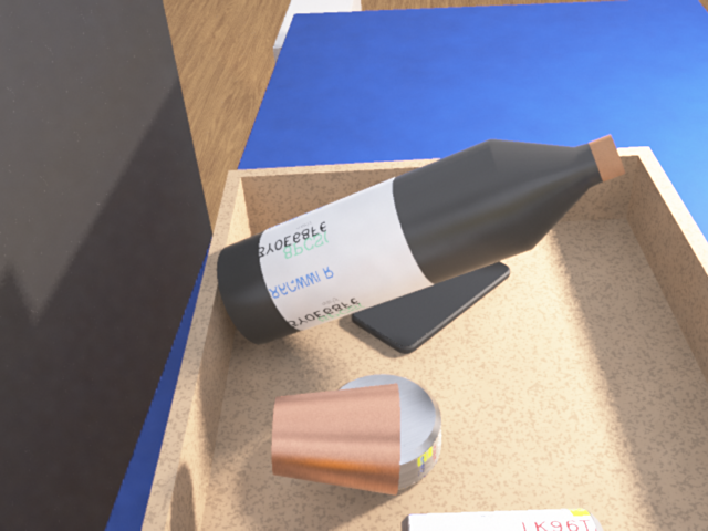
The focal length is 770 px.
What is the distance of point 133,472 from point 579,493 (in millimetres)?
315

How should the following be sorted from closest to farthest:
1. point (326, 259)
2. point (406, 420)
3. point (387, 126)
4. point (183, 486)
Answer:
point (183, 486) → point (406, 420) → point (326, 259) → point (387, 126)

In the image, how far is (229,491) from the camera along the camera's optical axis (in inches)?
21.24

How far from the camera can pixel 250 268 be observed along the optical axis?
59.8cm

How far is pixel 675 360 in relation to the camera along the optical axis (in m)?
0.613

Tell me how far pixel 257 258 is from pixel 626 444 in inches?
11.96

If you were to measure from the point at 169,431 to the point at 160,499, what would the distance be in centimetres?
5.1

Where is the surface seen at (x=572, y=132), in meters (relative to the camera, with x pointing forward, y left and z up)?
(0.913, -0.258, 0.157)

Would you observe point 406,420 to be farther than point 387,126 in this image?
No

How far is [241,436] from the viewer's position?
1.896 feet

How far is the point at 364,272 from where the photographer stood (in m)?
0.571

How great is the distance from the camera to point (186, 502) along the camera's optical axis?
48.5cm

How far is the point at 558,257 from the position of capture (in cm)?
72.4

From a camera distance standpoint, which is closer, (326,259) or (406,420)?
(406,420)

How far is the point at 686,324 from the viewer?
0.627 m

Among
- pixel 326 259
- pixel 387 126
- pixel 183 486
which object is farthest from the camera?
pixel 387 126

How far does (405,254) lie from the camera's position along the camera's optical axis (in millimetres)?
560

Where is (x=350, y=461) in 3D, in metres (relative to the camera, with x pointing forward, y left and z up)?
(0.453, 0.002, -0.115)

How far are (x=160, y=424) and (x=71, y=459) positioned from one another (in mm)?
432

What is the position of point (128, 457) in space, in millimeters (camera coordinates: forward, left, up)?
(1143, 335, -286)

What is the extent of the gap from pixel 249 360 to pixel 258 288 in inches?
3.10

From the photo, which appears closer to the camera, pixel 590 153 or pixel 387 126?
pixel 590 153

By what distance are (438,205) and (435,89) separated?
1.701ft
